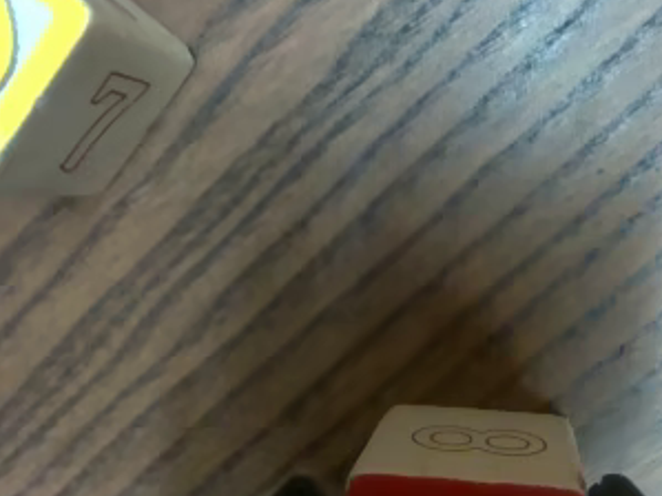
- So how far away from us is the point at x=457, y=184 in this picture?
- 4.5 inches.
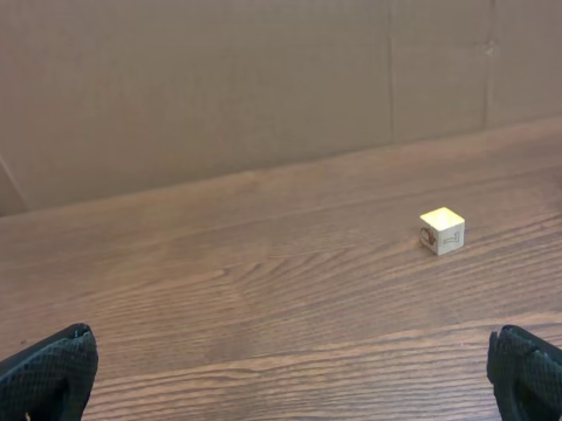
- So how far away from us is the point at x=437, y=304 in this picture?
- 12.2 inches.
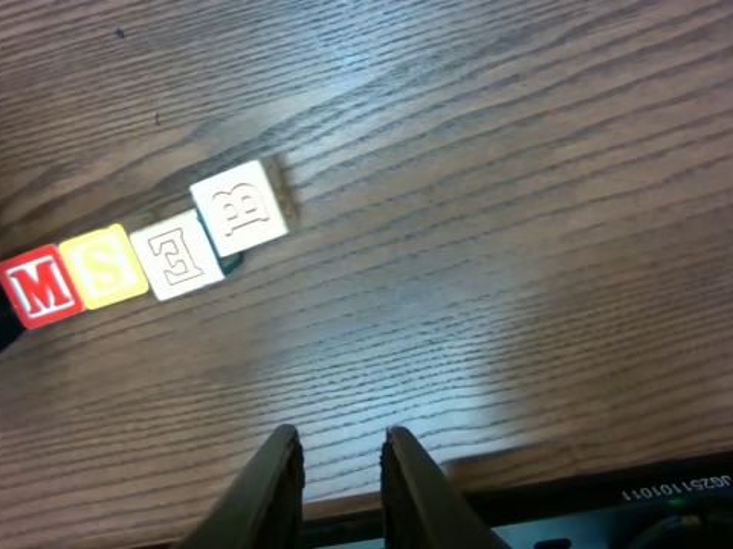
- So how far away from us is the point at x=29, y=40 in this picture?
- 7.8 inches.
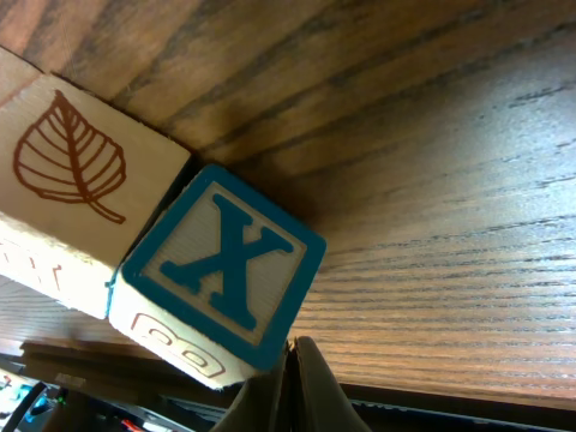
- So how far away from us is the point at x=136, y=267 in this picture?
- 2.5 inches.
